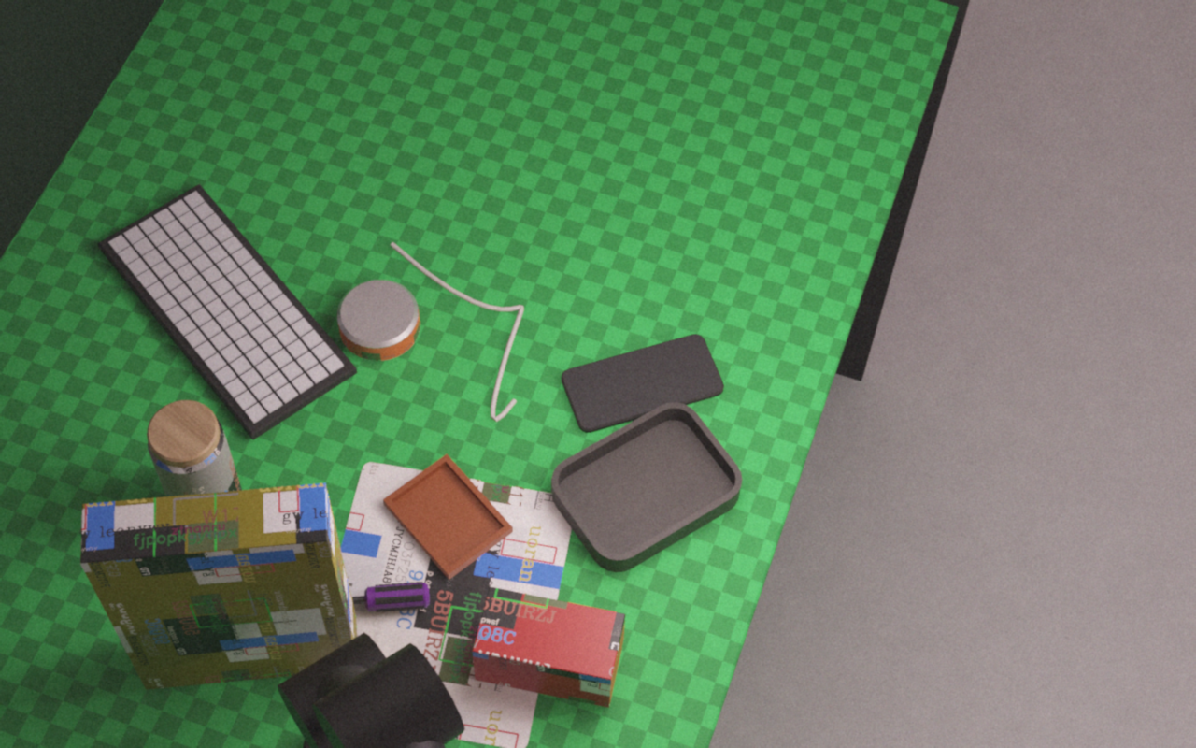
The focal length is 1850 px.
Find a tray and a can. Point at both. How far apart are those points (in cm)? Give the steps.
Tray: at (646, 486), depth ≈ 187.4 cm
Can: at (378, 320), depth ≈ 193.2 cm
Gap across the image ≈ 32.5 cm
Depth gap = 193.2 - 187.4 = 5.8 cm
Straight-line distance = √(gap across the image² + depth gap²) = √(32.5² + 5.8²) = 33.0 cm
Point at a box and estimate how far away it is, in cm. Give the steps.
Location: (548, 646)
Opposite edges: (477, 631), (619, 661)
Apparent size = √((619 - 477)² + (661 - 631)²) = 145 px
Real size ≈ 13.4 cm
Distance from the camera = focal length · real size / apparent size = 1850 · 13.4 / 145 = 171.0 cm
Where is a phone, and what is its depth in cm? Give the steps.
Location: (641, 382)
Opposite edges: (570, 403), (714, 362)
Apparent size = √((714 - 570)² + (403 - 362)²) = 150 px
Real size ≈ 15.9 cm
Distance from the camera = focal length · real size / apparent size = 1850 · 15.9 / 150 = 196.1 cm
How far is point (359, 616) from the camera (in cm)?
179.9
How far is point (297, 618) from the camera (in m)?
1.653
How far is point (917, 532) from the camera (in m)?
2.836
